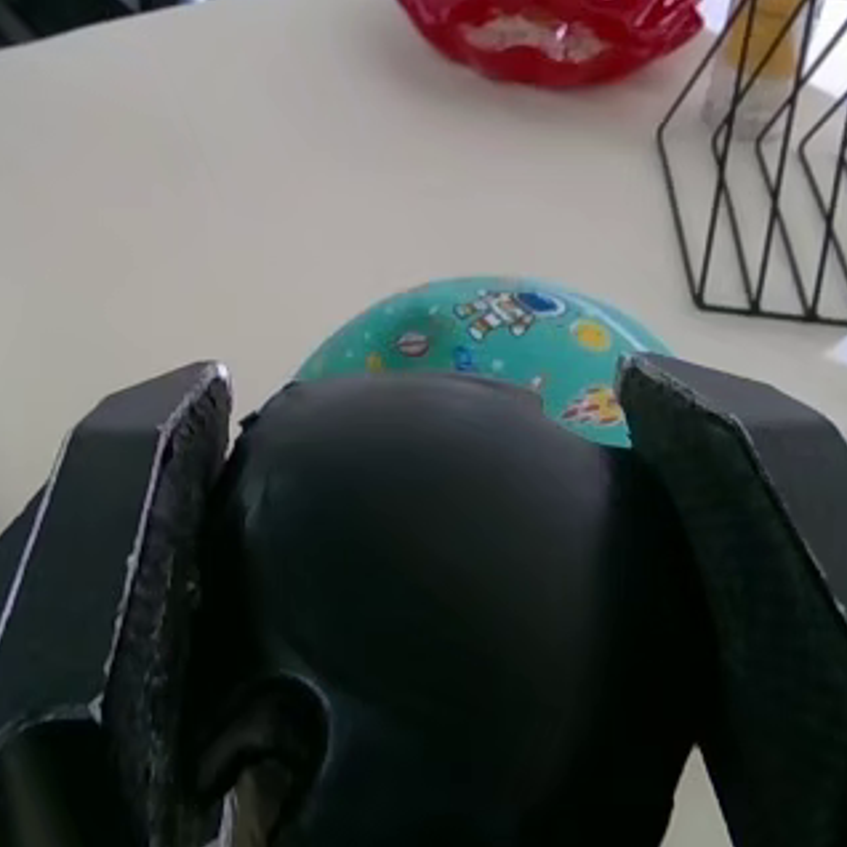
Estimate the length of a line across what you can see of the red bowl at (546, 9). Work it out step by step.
True size: about 22.4 cm
Opposite edges: (406, 9), (696, 9)
Size in the image = 696 - 406 = 290 px
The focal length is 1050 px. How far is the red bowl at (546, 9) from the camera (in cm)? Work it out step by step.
Depth = focal length * true size / size in the image = 1050 * 22.4 / 290 = 81.1 cm
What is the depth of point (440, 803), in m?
0.064
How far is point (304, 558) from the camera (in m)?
0.072
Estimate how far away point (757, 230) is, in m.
0.640
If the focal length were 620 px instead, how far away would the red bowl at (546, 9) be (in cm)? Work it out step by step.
Depth = focal length * true size / size in the image = 620 * 22.4 / 290 = 47.9 cm
